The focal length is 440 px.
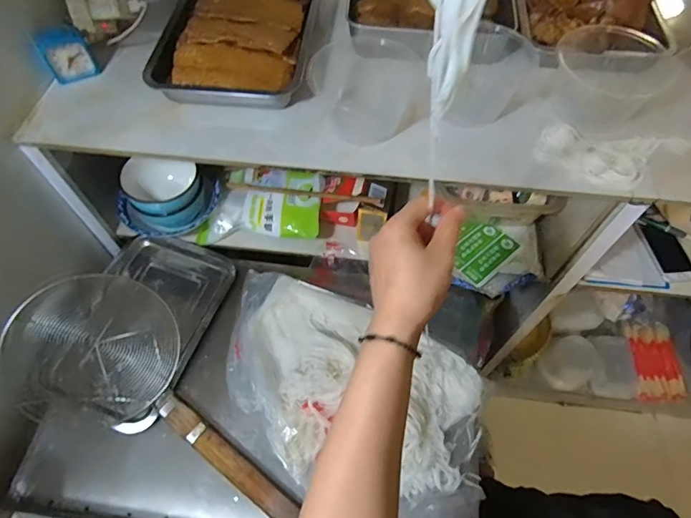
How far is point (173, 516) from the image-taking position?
0.577 meters

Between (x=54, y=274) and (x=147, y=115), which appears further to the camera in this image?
(x=54, y=274)

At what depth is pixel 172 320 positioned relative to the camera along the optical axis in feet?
2.190

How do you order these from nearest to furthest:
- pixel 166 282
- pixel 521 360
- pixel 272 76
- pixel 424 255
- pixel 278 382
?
pixel 424 255 → pixel 272 76 → pixel 278 382 → pixel 166 282 → pixel 521 360

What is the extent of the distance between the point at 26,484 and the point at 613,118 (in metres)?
0.923

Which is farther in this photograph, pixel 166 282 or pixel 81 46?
pixel 166 282

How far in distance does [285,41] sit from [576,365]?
1.025m

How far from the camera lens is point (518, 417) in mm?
1286

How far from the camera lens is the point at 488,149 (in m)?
0.584

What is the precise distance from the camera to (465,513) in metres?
0.566

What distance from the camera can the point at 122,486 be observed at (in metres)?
0.590

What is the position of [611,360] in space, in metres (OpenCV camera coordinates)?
(0.687, 0.261, 1.140)

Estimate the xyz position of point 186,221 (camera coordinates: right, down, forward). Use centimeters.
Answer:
(-27.4, -6.5, 76.2)

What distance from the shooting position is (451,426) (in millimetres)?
624

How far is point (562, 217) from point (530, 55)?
0.245m

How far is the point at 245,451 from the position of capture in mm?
611

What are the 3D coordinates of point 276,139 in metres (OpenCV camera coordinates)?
(-0.091, -0.157, 0.579)

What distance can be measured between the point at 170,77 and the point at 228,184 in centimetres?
23.9

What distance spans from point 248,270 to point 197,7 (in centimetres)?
39.5

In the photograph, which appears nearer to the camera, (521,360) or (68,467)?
(68,467)

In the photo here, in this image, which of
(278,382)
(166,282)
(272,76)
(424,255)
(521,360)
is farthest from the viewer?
(521,360)

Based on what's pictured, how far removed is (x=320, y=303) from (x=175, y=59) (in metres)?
0.400

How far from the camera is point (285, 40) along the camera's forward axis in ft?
2.001
